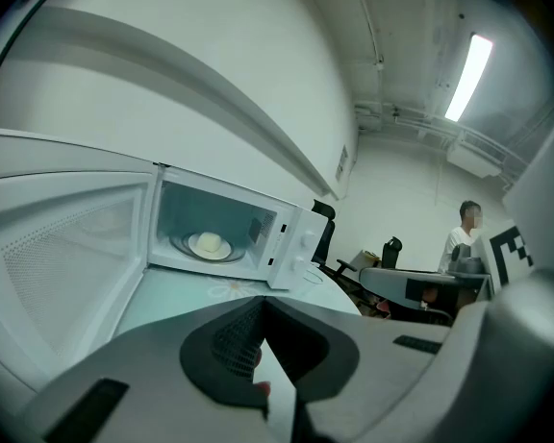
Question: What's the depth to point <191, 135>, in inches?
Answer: 24.1

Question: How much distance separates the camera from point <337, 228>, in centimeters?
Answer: 280.0

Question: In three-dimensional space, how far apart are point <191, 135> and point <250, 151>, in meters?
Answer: 0.425

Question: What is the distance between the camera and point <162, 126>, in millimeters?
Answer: 481

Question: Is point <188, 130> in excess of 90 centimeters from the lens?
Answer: No.

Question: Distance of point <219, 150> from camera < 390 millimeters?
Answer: No.

